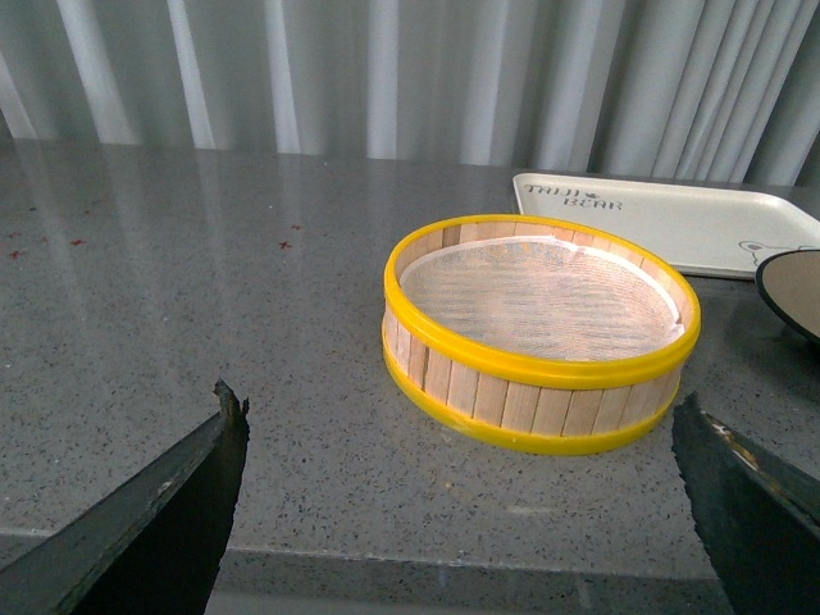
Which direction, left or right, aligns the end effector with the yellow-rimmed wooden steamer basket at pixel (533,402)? right
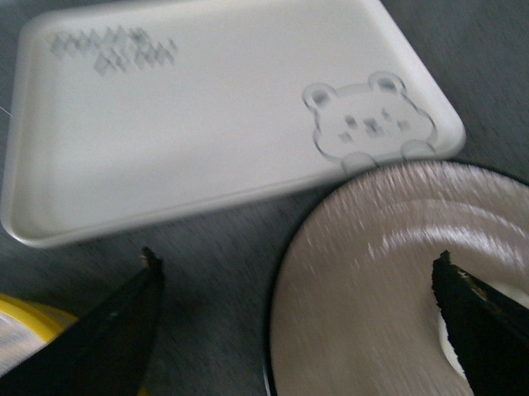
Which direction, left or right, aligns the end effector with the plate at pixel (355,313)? right
